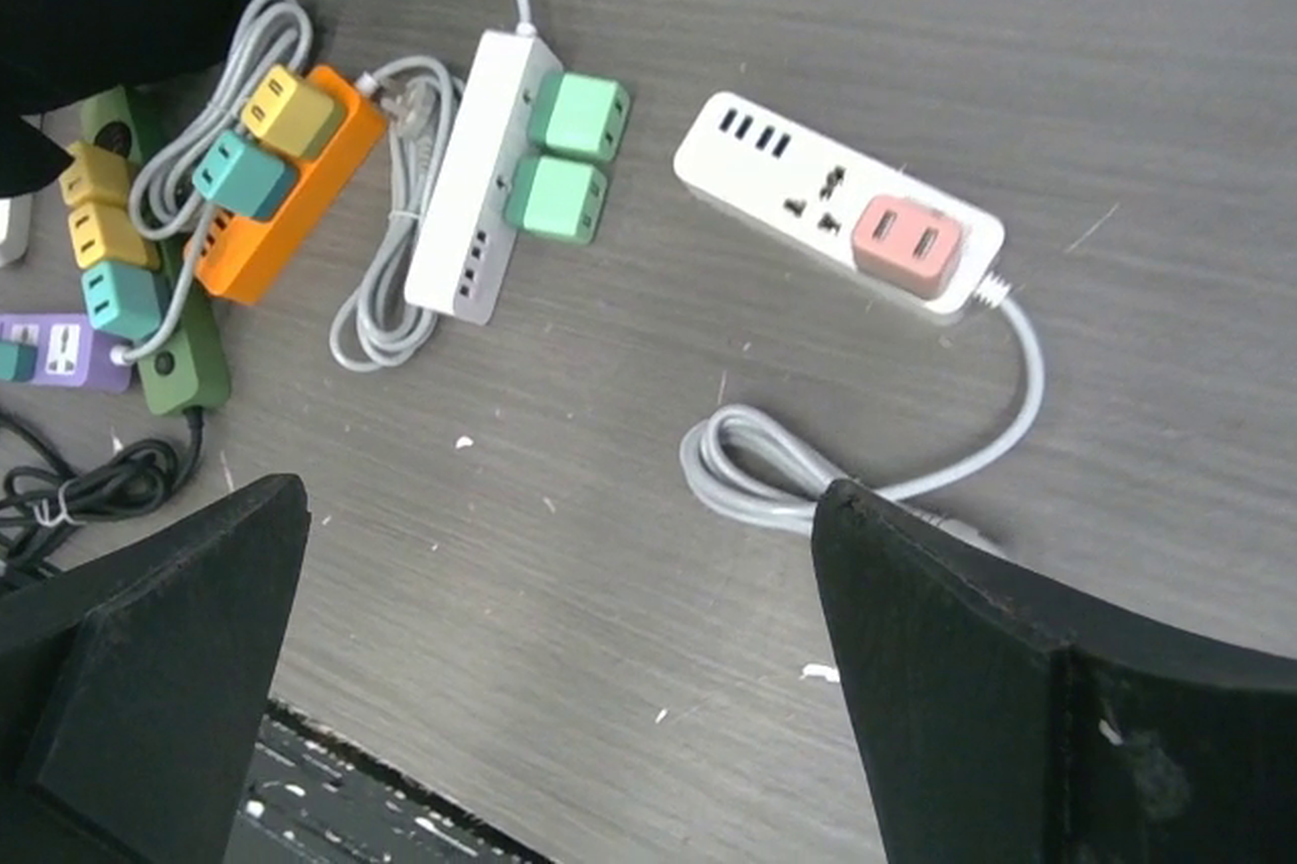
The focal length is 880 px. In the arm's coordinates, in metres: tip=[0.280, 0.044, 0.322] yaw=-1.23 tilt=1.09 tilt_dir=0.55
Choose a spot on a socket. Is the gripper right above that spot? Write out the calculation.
Socket: at (464, 245)
Going straight down, the gripper lands at: (777, 524)
Offset right in the image ≈ -0.156 m
Offset up in the image ≈ 0.148 m
Image right, in the arm's axes = (cos(yaw), sin(yaw)) = (cos(-1.23), sin(-1.23)) = (0.334, -0.942)
Image up, in the arm's axes = (-sin(yaw), cos(yaw)) = (0.942, 0.334)
Move = offset right × image right + offset up × image up = -0.156 × (0.334, -0.942) + 0.148 × (0.942, 0.334) = (0.087, 0.196) m
Target = tip + move = (0.280, 0.044) + (0.087, 0.196) = (0.367, 0.240) m
Distance to move = √(0.087² + 0.196²) = 0.214 m
Lined up (within 0.02 m)? 0.214 ≥ 0.02, so no
